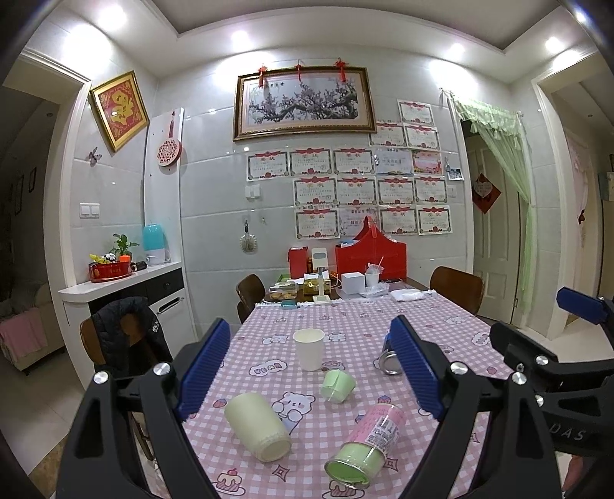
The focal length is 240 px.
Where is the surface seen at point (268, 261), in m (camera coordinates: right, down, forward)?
(-0.261, 0.030, 1.532)

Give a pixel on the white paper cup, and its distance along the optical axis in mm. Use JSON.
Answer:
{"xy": [308, 348], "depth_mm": 498}

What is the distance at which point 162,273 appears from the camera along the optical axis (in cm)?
129.0

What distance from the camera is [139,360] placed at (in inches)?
33.82

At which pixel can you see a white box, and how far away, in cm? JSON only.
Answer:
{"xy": [352, 283], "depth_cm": 110.7}

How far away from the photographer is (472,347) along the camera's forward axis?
1.614 ft

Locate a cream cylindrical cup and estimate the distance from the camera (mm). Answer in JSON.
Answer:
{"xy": [257, 426], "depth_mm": 264}

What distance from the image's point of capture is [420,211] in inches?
57.74

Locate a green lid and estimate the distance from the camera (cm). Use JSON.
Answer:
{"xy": [365, 441], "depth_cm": 22.7}

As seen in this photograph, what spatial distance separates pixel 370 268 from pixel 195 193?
1.256 m

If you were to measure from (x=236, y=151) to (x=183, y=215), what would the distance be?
588mm

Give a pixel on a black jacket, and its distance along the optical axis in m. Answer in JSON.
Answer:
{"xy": [129, 338], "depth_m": 0.766}

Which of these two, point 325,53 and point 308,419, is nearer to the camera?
point 308,419

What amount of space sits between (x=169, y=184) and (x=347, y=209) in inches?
50.39

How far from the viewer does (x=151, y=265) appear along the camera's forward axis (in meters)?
1.334

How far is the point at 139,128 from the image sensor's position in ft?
4.188

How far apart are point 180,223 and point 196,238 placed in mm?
175

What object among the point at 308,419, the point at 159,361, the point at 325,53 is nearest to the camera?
the point at 308,419

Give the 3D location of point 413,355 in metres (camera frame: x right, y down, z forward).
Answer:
(0.045, 0.042, 0.088)

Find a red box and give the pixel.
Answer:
(370, 258)

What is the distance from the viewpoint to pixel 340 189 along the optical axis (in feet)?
4.804

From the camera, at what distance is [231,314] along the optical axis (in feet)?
5.208

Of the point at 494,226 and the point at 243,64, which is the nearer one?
the point at 243,64
